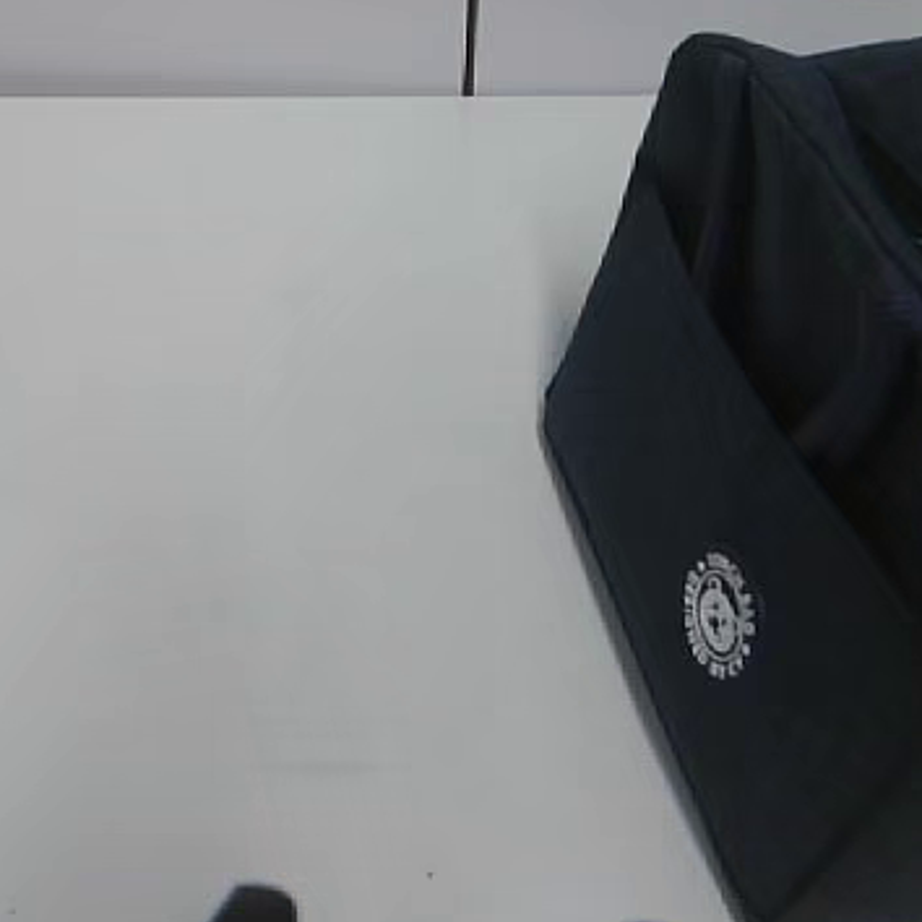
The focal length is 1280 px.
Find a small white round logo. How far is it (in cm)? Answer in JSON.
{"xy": [720, 623], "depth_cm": 40.6}
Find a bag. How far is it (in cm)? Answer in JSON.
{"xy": [894, 407], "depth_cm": 33.3}
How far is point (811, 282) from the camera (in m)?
0.374
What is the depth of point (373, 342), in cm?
58.9
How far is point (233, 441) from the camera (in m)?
0.539
